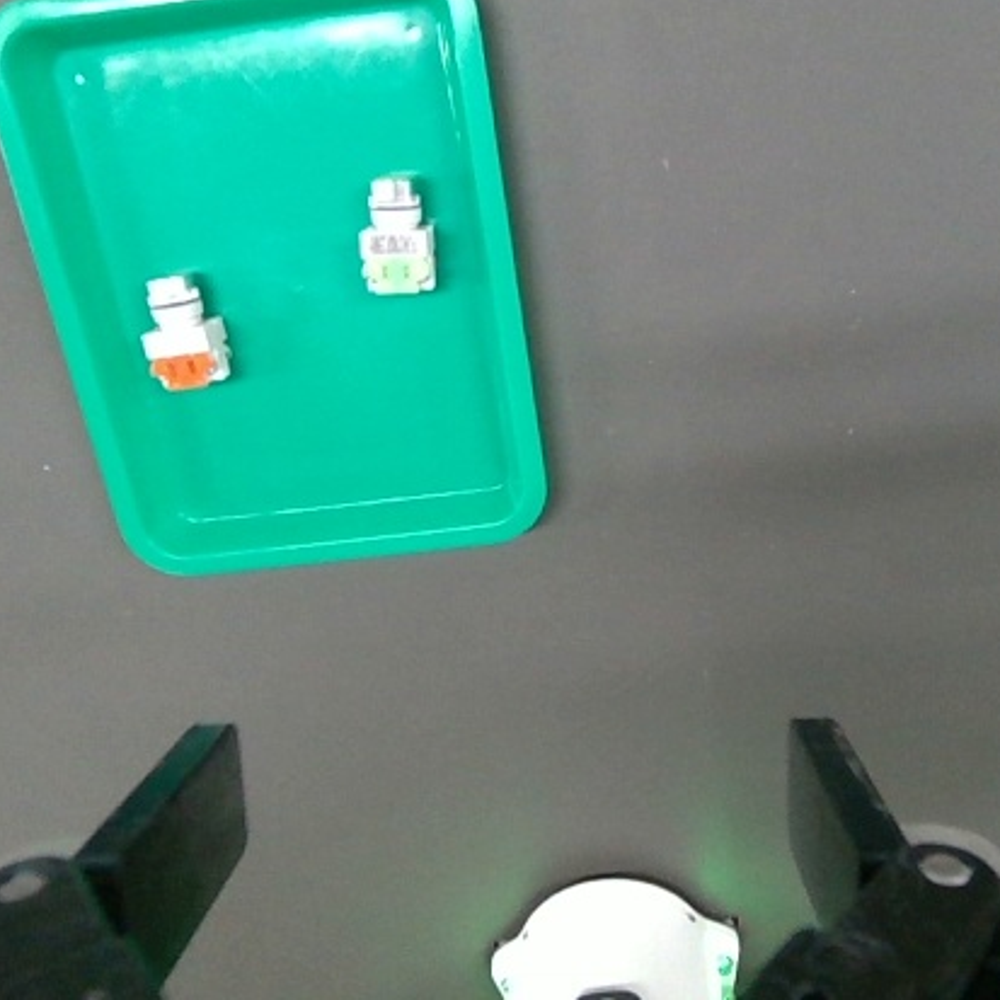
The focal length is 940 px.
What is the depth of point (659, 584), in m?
0.612
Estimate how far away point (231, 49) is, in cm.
50.4
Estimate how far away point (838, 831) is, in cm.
12.1
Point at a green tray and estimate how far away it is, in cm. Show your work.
Position in the image: (197, 127)
Endpoints: (48, 301), (508, 233)
Apparent size = √((508 - 48)² + (301 - 233)²) = 465 px
Real size ≈ 26.1 cm
Depth = focal length · real size / apparent size = 940 · 26.1 / 465 = 52.8 cm
